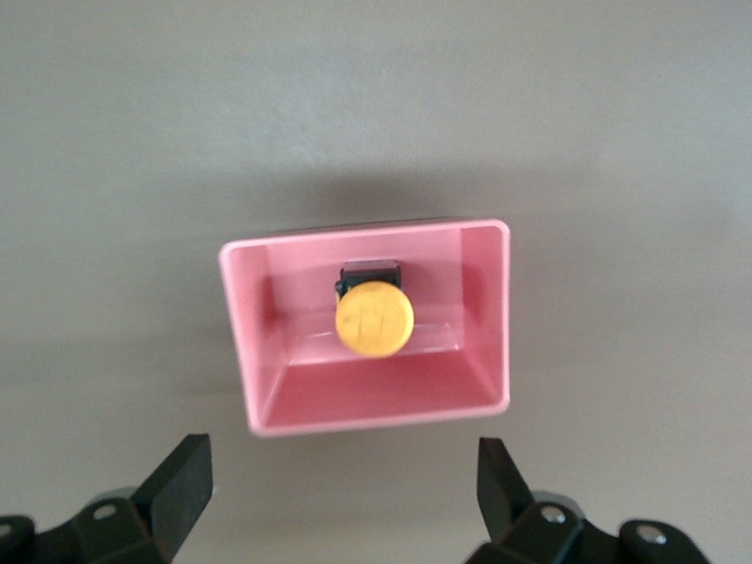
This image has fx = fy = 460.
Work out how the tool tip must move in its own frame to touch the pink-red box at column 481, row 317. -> right: 7.5 cm, up: 2.5 cm, forward: 12.1 cm
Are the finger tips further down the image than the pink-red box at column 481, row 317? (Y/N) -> Y
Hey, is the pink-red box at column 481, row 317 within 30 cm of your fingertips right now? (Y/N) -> Y
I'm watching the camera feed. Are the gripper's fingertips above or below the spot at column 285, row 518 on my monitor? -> above
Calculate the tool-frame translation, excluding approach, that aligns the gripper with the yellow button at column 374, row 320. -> right: 0.9 cm, up: 3.4 cm
